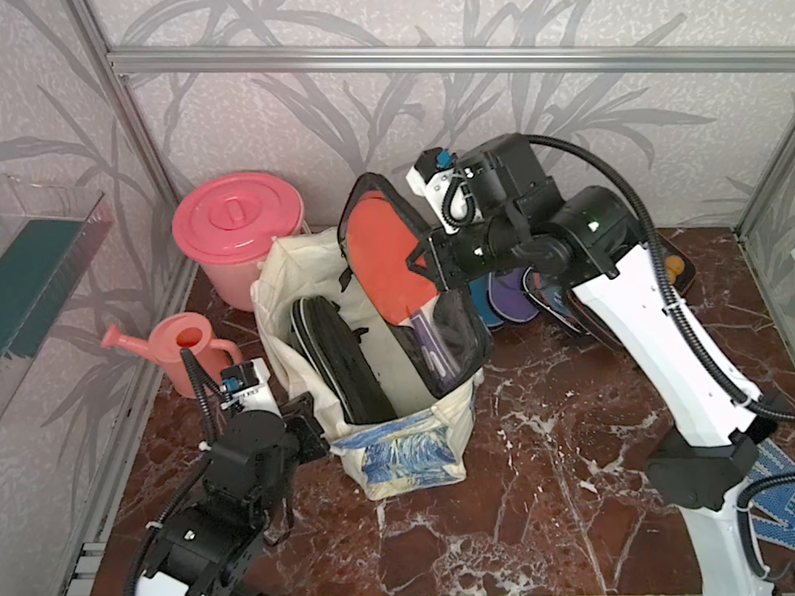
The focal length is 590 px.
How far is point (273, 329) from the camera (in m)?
0.856
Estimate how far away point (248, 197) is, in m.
1.014
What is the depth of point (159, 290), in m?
1.175
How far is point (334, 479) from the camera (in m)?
0.896
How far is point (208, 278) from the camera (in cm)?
103.8
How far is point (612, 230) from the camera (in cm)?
49.7
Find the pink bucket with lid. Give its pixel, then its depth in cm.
(216, 220), 98.9 cm
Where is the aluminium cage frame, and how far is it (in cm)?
(177, 244), 96.6 cm
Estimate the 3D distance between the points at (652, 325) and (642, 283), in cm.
3.7
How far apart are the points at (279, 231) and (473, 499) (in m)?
0.530
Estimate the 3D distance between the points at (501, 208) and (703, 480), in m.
0.300
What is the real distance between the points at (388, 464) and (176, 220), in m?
0.553
